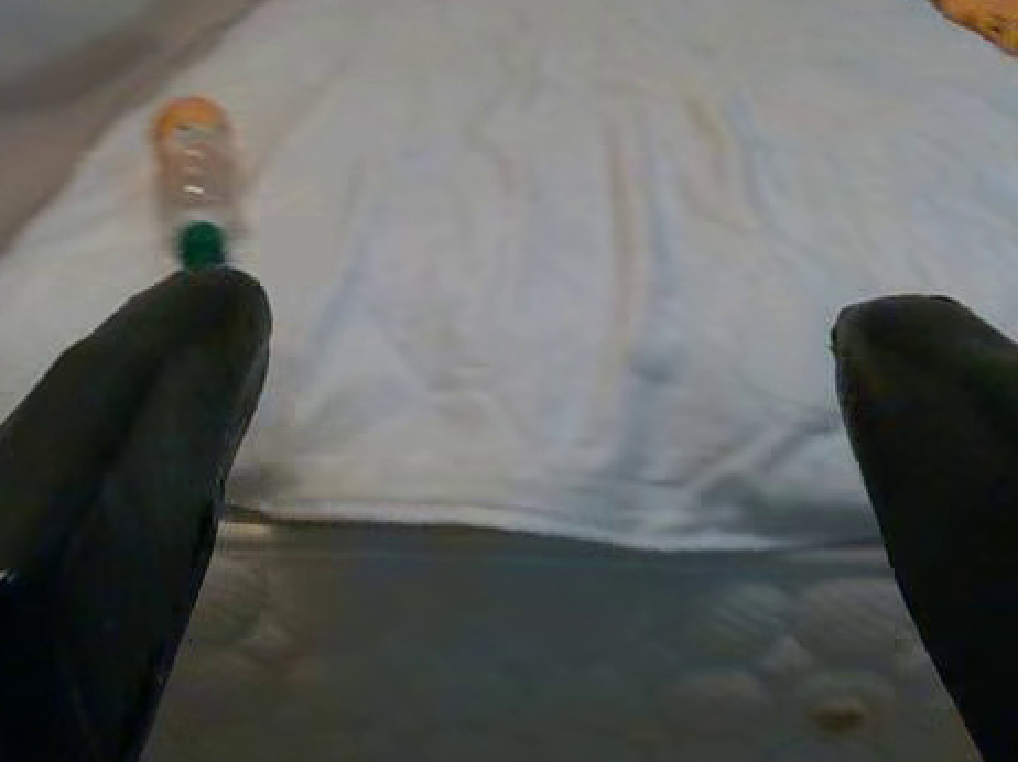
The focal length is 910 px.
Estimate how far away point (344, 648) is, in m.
0.476
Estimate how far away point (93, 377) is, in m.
0.073
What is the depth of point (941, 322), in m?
0.091
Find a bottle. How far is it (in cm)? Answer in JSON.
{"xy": [195, 150], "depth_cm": 59.1}
